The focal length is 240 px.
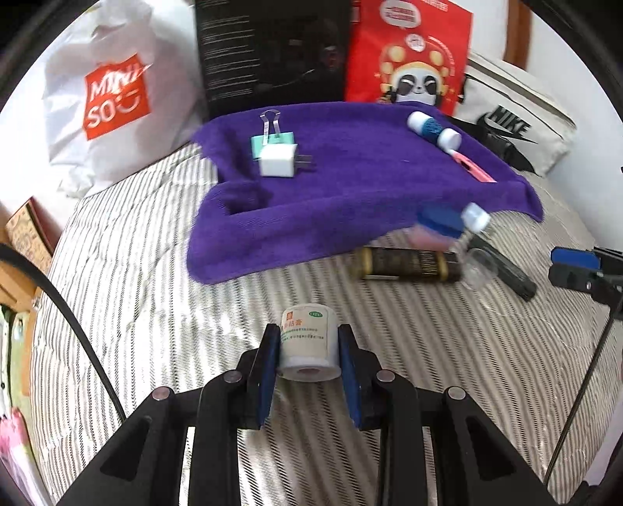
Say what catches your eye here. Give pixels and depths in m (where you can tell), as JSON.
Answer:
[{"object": "purple towel", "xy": [351, 187]}, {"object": "green binder clip", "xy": [273, 140]}, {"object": "black box", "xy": [273, 51]}, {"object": "red panda bag", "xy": [413, 58]}, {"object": "white charger plug", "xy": [277, 160], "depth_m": 0.186}, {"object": "white MINISO bag", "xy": [113, 97]}]

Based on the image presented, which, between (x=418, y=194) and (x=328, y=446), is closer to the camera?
(x=328, y=446)

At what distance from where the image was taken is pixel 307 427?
10.0cm

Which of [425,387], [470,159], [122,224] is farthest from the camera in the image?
[470,159]

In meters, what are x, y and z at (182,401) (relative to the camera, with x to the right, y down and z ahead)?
(-0.044, 0.046, 0.066)

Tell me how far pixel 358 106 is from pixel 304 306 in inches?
11.73

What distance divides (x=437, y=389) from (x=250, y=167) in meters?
0.237

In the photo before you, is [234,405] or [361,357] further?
[361,357]

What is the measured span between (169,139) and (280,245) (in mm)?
243

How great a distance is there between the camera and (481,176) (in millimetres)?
217

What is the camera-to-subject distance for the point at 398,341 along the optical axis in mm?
126

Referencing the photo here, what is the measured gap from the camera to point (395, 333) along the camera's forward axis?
0.424ft

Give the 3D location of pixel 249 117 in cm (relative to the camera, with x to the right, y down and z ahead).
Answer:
(-7.0, -18.4, 24.0)

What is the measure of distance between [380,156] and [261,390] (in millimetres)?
250

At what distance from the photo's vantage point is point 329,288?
0.147 metres

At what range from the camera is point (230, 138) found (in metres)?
0.218

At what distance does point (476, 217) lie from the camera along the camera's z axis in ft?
0.539

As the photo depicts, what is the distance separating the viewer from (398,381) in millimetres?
71
